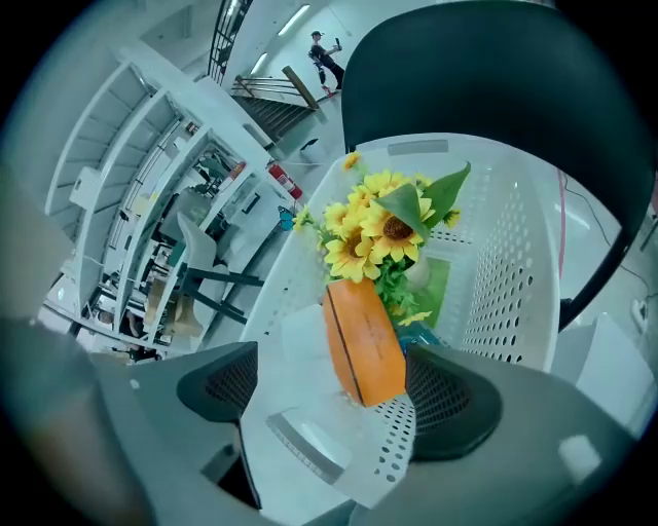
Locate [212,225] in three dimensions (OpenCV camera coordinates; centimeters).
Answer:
(-130.0, -47.1, 145.6)

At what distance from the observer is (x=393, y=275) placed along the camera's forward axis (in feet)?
0.608

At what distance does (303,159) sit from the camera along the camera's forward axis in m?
1.657

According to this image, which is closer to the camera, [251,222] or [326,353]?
[326,353]

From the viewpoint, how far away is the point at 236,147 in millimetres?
1027

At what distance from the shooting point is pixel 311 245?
213mm

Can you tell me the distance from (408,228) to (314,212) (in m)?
0.123

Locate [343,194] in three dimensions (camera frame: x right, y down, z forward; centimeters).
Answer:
(2.4, -12.1, 24.1)

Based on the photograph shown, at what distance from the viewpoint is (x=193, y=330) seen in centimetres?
112.9

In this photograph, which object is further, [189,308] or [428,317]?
[189,308]

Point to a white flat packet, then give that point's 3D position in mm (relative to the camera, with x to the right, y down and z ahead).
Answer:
(297,345), at (-41, 100, 186)

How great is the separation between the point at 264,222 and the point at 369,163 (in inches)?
45.21

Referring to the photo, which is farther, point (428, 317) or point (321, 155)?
point (321, 155)

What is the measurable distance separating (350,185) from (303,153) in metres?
1.811

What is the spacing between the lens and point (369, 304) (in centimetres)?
18.4

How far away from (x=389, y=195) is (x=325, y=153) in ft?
6.428

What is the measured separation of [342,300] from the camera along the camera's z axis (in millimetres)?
187

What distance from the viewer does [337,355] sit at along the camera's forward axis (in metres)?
0.173
